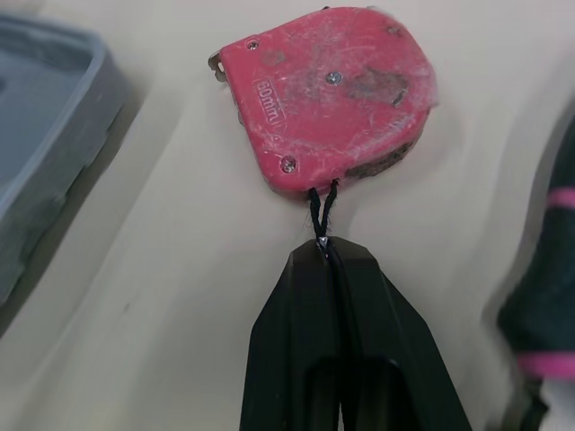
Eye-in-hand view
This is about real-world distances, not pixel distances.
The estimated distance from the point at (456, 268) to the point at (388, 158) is 35 mm.
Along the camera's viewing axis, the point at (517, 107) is 106 mm out.
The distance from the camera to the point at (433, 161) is 104 mm.
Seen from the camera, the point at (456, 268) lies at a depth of 93 mm.
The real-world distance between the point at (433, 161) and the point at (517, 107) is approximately 31 mm.
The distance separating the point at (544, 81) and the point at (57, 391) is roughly 171 mm.
